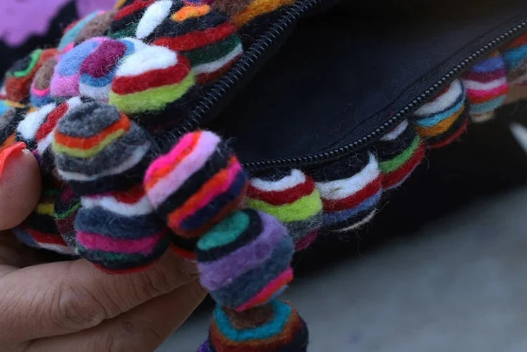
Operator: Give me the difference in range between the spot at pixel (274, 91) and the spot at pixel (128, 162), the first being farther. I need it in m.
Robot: 0.050
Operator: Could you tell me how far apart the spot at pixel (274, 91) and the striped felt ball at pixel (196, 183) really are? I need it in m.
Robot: 0.064
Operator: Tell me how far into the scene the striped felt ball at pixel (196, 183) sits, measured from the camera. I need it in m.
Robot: 0.296
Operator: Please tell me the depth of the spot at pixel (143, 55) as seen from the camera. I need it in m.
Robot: 0.319
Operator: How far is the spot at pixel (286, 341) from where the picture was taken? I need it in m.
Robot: 0.308
